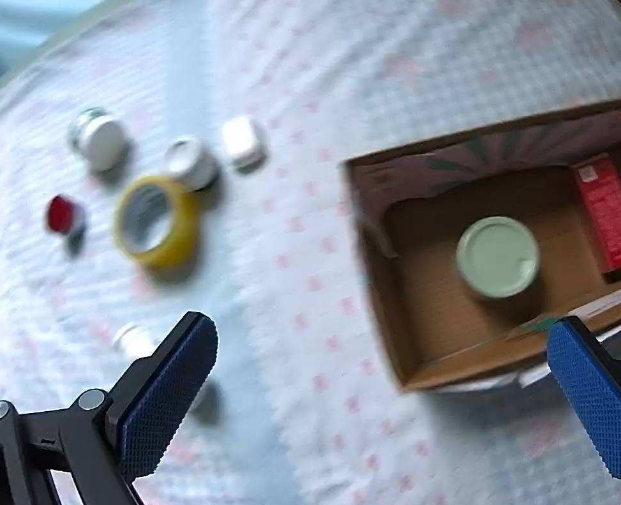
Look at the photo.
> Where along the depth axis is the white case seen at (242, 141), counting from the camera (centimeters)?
41.3 cm
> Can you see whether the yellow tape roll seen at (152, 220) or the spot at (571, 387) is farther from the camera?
the yellow tape roll seen at (152, 220)
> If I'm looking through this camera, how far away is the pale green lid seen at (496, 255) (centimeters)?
29.7 cm
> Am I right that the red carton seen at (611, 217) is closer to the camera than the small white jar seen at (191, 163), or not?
yes
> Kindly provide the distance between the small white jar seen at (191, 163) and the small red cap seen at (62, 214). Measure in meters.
0.216 m
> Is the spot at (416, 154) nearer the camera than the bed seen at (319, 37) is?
yes
